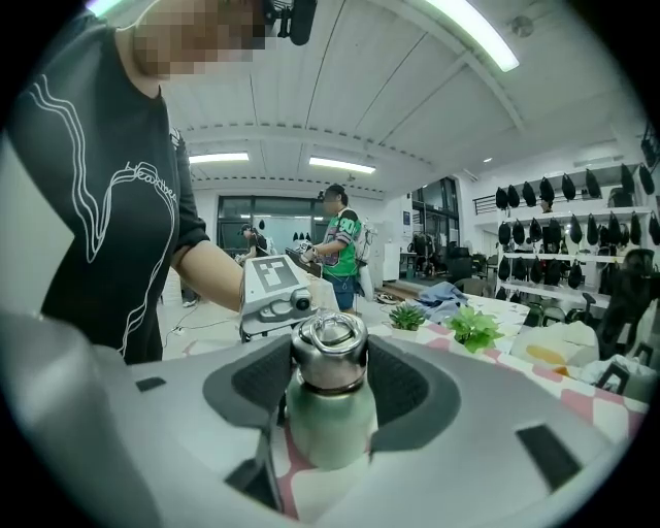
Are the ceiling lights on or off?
The ceiling lights are on.

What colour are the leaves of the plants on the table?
Green

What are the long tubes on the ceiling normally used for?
Lighting the room

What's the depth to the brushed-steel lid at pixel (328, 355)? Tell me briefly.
0.09 m from the camera.

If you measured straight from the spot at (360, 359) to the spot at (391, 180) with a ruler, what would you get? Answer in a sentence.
It's about 4.25 m.

